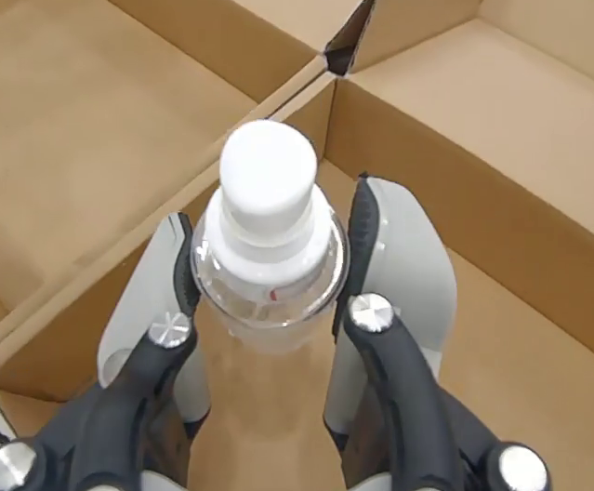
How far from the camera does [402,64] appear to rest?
10.04 inches

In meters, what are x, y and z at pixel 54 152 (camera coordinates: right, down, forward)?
(-0.159, -0.060, 0.278)

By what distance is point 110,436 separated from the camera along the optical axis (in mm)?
69

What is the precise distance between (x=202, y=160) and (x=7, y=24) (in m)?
0.26

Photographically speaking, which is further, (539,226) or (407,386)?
(539,226)

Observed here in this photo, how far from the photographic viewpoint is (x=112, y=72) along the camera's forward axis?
0.31 meters

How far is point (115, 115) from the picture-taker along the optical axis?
0.962 feet

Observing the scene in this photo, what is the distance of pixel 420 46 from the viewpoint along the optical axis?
28.0cm

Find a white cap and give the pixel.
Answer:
(269, 187)

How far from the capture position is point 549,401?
230 millimetres

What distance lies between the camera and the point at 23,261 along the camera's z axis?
0.804 feet

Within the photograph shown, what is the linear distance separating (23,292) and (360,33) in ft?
0.76

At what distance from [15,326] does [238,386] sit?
10.5cm

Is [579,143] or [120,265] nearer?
[120,265]

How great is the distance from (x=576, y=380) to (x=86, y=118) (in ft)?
1.10

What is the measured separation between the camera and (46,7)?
337 millimetres

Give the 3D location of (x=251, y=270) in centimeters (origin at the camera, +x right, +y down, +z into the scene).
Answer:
(-1.0, 0.5, 9.4)

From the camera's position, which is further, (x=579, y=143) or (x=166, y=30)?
(x=166, y=30)
